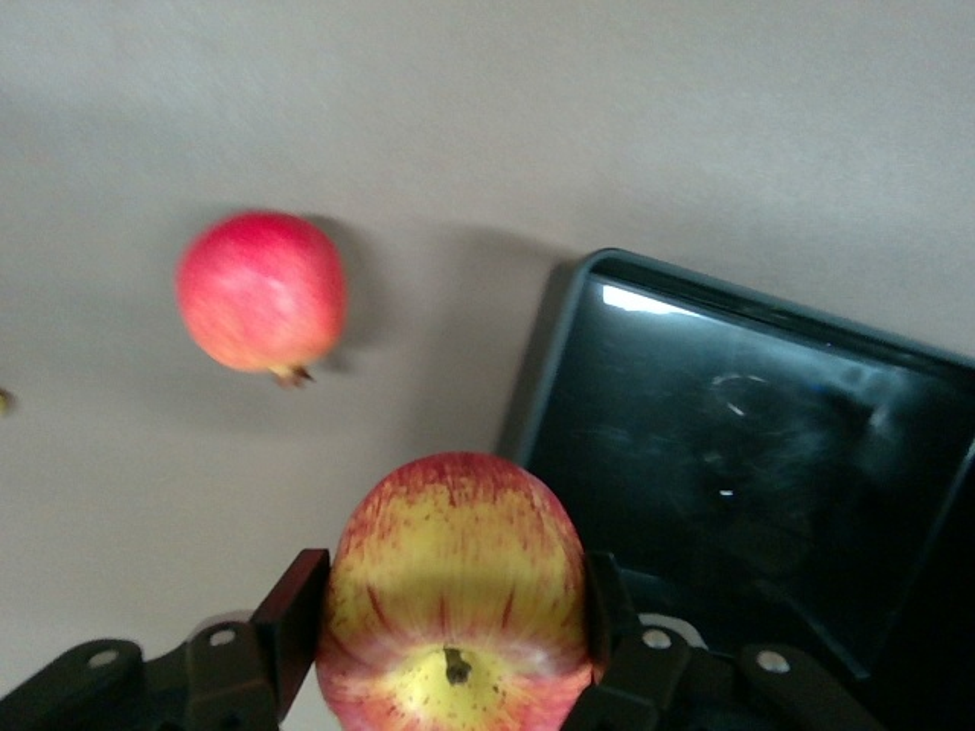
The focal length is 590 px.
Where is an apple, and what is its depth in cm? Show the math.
Location: (453, 594)
Endpoints: (326, 591), (585, 591)
Size in pixels = 585 - 326 = 259 px
True size ≈ 5.9 cm
Distance from the camera = focal length · true size / size in pixels = 590 · 5.9 / 259 = 13.4 cm
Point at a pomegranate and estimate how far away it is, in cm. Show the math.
Location: (262, 294)
Endpoints: (179, 264), (345, 319)
Size in pixels = √((345 - 179)² + (319 - 264)²) = 175 px
True size ≈ 7.6 cm
Distance from the camera = focal length · true size / size in pixels = 590 · 7.6 / 175 = 25.6 cm
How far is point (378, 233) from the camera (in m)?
0.318
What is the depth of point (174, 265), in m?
0.318
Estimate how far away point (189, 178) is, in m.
0.303
